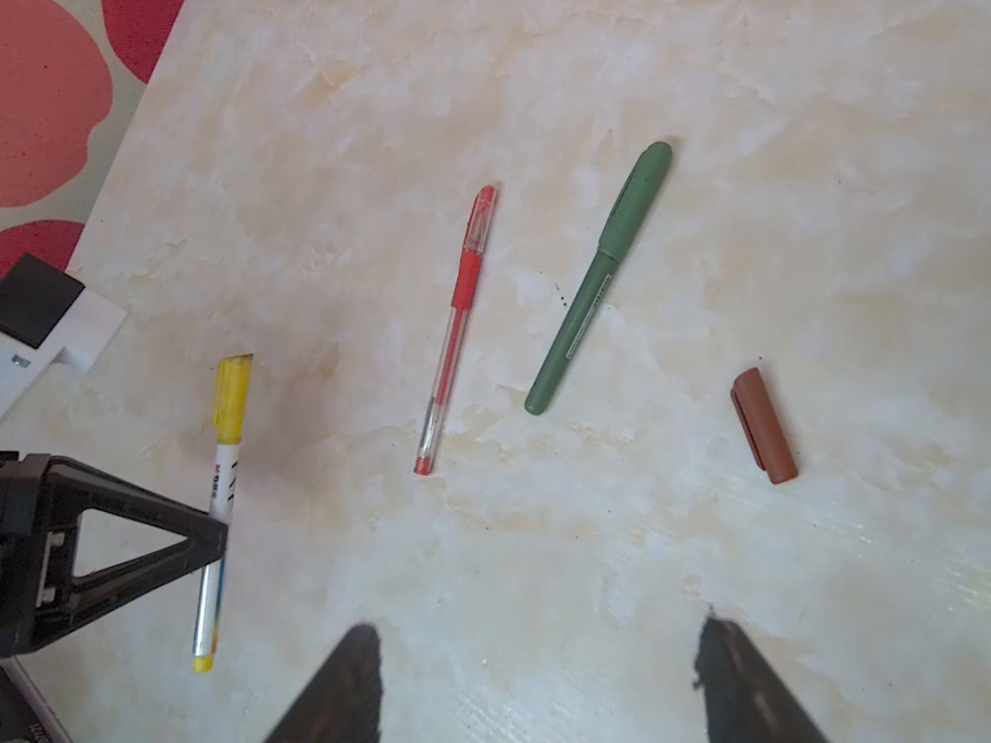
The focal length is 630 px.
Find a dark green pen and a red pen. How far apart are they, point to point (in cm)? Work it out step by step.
Dark green pen: pixel (632, 206), depth ≈ 30.7 cm
Red pen: pixel (488, 194), depth ≈ 35.6 cm
Offset across the image ≈ 7.5 cm
Depth offset = 35.6 - 30.7 = 4.9 cm
Total distance = sqrt(offset across the image^2 + depth offset^2) = sqrt(7.5^2 + 4.9^2) = 9.0 cm
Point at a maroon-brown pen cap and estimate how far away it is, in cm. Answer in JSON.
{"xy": [750, 397], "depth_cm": 25.6}
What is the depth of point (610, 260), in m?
0.306
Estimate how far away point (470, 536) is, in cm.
30.9
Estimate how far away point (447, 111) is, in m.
0.399
